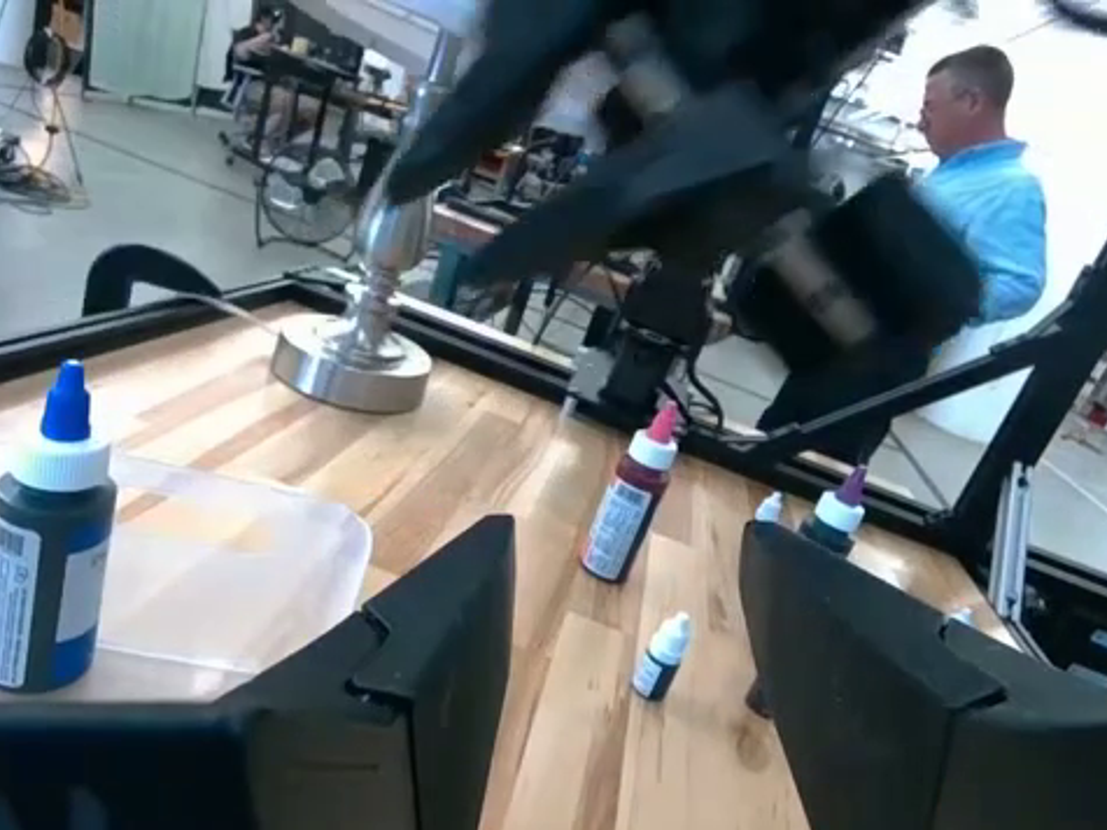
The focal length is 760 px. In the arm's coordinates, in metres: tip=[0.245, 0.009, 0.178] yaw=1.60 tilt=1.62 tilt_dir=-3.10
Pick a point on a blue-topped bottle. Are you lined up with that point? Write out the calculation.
Blue-topped bottle: at (52, 490)
Where the gripper would land if lowered vertically: below the picture
Error right in the picture ≈ -0.157 m
Error up in the picture ≈ 0.131 m
Picture right, in the arm's axes = (cos(yaw), sin(yaw)) = (cos(1.60), sin(1.60)) = (-0.029, 1.000)
Picture up, in the arm's axes = (-sin(yaw), cos(yaw)) = (-1.000, -0.029)
Move = error right × picture right + error up × picture up = -0.157 × (-0.029, 1.000) + 0.131 × (-1.000, -0.029) = (-0.126, -0.161) m
Target = tip + move = (0.245, 0.009) + (-0.126, -0.161) = (0.119, -0.152) m
Length of the move = √((-0.126)² + (-0.161)²) = 0.204 m
Lined up (within 0.02 m)? 0.204 ≥ 0.02, so no
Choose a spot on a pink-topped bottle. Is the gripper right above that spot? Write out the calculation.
Pink-topped bottle: at (644, 469)
Where the gripper would land if lowered vertically: below the picture
Error right in the picture ≈ 0.068 m
Error up in the picture ≈ 0.339 m
Picture right, in the arm's axes = (cos(yaw), sin(yaw)) = (cos(1.60), sin(1.60)) = (-0.029, 1.000)
Picture up, in the arm's axes = (-sin(yaw), cos(yaw)) = (-1.000, -0.029)
Move = error right × picture right + error up × picture up = 0.068 × (-0.029, 1.000) + 0.339 × (-1.000, -0.029) = (-0.341, 0.058) m
Target = tip + move = (0.245, 0.009) + (-0.341, 0.058) = (-0.096, 0.067) m
Length of the move = √((-0.341)² + 0.058²) = 0.346 m
Lined up (within 0.02 m)? 0.346 ≥ 0.02, so no
